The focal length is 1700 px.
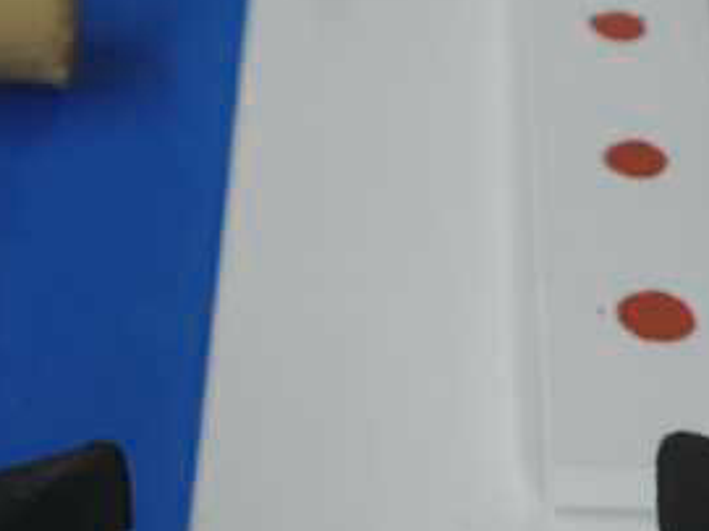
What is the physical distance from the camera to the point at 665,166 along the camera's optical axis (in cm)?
46.2

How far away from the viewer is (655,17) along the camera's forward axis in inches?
20.26

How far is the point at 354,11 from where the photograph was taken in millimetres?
542

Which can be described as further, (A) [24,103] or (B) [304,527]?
(A) [24,103]

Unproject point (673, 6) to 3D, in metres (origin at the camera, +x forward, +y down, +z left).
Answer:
(0.519, -0.078, -0.097)

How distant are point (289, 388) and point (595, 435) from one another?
0.080 metres

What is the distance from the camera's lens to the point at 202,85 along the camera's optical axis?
51.9 cm

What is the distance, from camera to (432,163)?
1.605ft

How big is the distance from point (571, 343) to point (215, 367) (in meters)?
0.090

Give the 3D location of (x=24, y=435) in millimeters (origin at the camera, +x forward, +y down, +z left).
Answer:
(416, 41, 80)

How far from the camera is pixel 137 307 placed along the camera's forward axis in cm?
44.9

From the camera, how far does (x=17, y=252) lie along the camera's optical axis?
1.523 feet

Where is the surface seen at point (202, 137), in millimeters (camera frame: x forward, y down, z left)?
(502, -37, 44)

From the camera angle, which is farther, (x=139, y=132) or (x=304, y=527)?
(x=139, y=132)

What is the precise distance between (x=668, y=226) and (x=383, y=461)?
0.101 meters

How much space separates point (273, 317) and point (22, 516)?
1.049 feet

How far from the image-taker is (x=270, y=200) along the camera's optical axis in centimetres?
47.6

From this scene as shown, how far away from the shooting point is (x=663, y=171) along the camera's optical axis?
46.1 cm

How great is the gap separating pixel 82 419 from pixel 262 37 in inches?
6.32

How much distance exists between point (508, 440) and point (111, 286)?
116 millimetres
